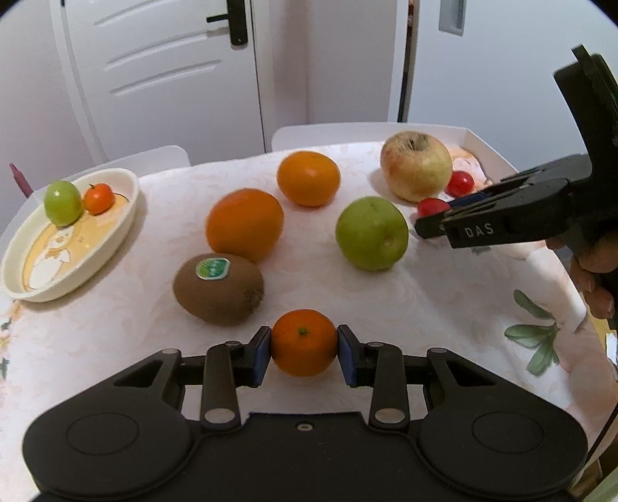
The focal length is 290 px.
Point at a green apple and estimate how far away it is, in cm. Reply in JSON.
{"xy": [371, 233], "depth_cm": 18.8}
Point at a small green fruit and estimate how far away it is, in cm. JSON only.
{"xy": [61, 203], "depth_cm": 24.0}
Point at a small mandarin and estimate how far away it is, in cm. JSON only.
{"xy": [98, 198], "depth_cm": 26.1}
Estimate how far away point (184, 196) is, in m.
0.29
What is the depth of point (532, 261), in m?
0.22
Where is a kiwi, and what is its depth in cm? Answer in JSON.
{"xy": [218, 288], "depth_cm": 16.7}
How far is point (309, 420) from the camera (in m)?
0.06
